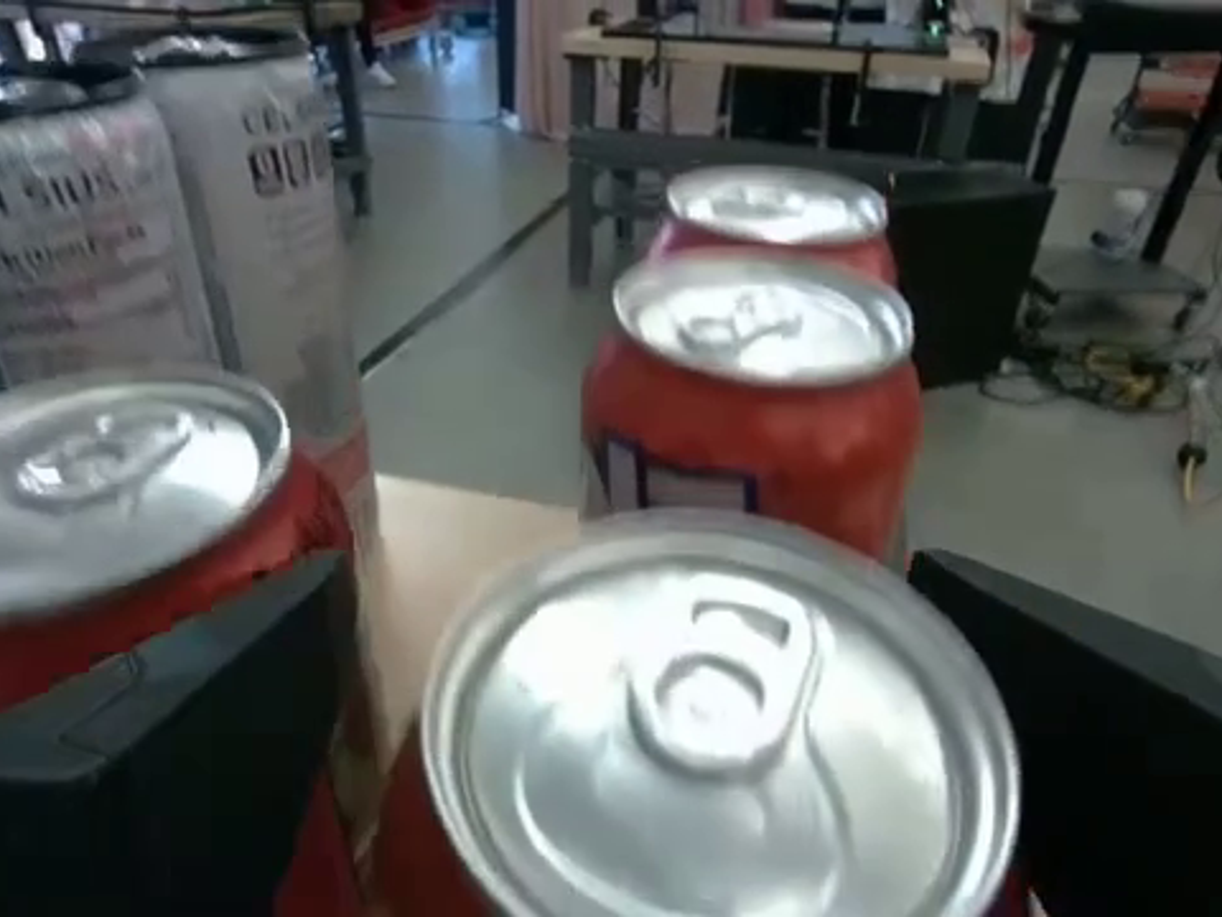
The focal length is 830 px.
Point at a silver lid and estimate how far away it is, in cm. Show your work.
Location: (716, 734)
Endpoints: (423, 714), (1004, 714)
Apparent size = 1004 - 423 = 581 px
Real size: about 5.2 cm
Depth = focal length * real size / apparent size = 830 * 5.2 / 581 = 7.4 cm
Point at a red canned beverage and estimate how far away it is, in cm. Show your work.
Location: (749, 383)
Endpoints: (592, 367), (920, 424)
Apparent size = sqrt((920 - 592)^2 + (424 - 367)^2) = 333 px
Real size: about 5.9 cm
Depth = focal length * real size / apparent size = 830 * 5.9 / 333 = 14.7 cm
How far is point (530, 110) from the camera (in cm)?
432.7
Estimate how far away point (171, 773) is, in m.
0.07
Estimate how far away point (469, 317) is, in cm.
277.7
